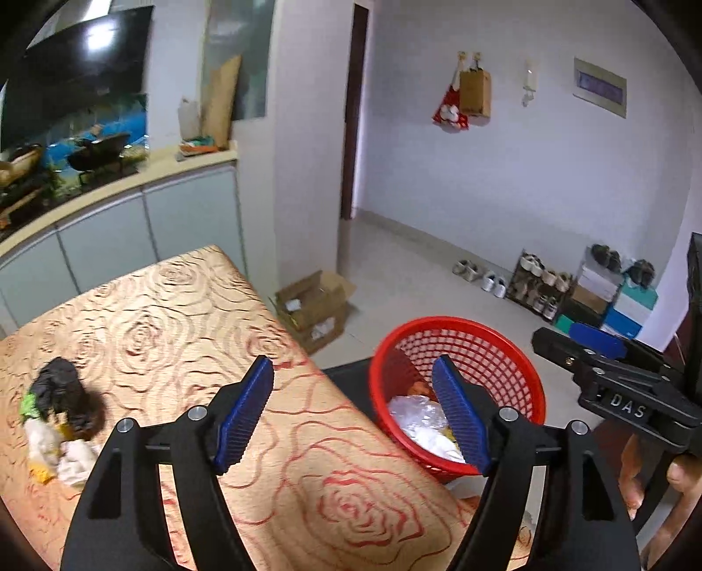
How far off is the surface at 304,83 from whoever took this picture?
Estimated at 67.0 cm.
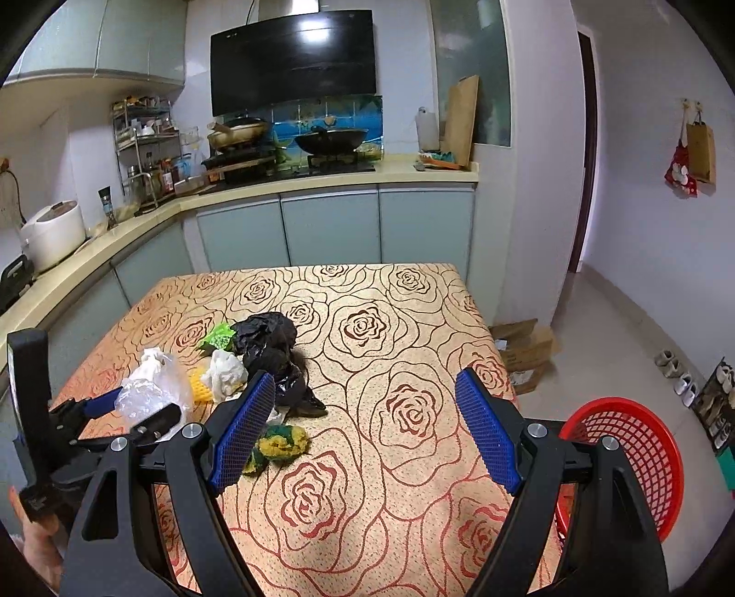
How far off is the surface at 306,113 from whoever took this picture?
Estimated at 123.2 cm.
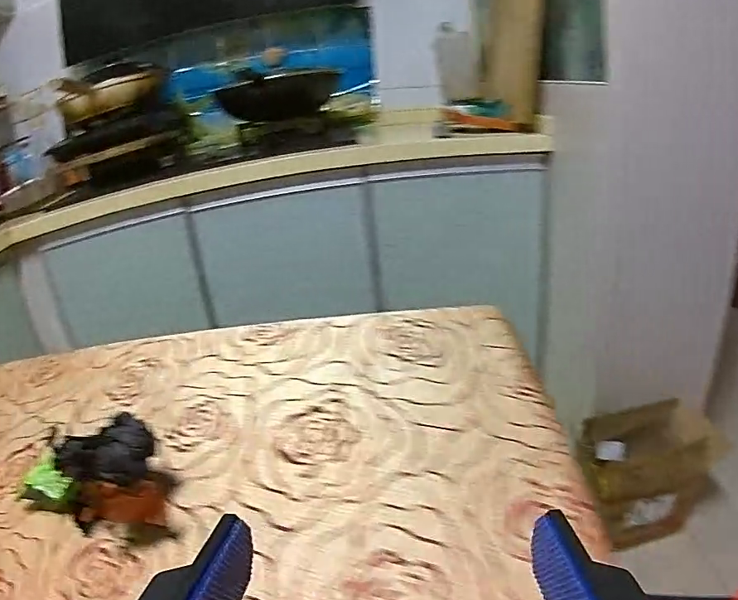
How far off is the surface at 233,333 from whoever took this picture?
Estimated at 49.8 cm.
